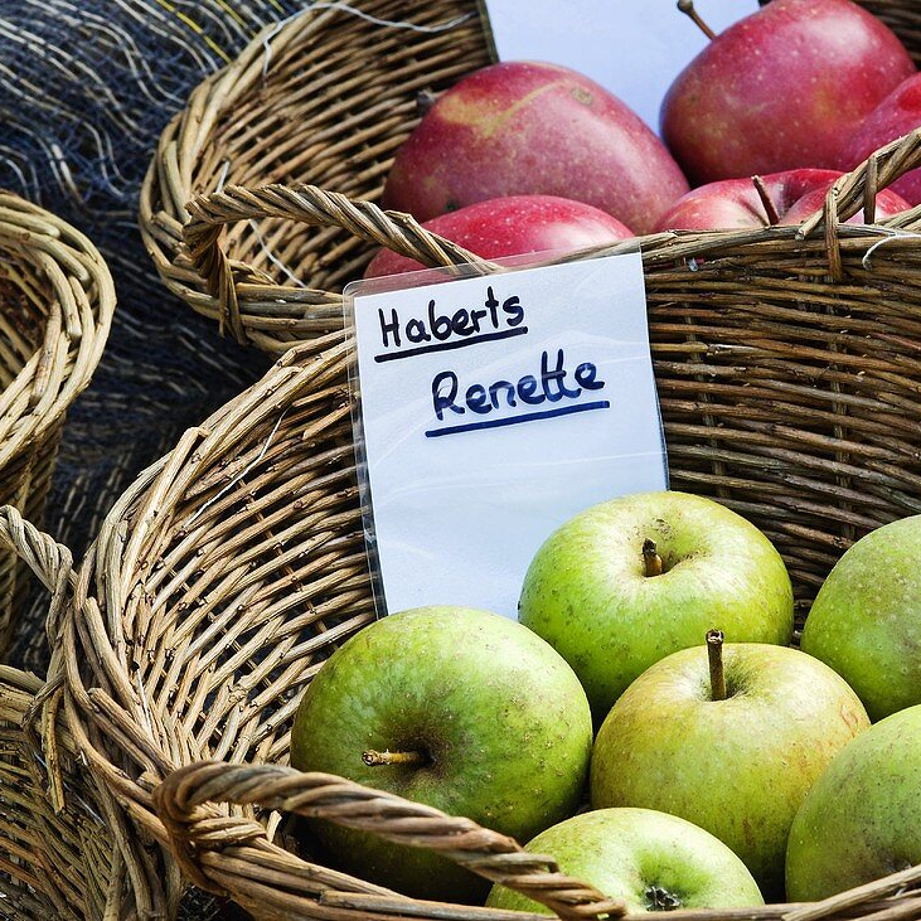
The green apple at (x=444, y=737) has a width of 7 centimetres.
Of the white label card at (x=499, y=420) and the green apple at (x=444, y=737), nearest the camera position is the green apple.
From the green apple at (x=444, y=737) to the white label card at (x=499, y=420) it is 13 centimetres.
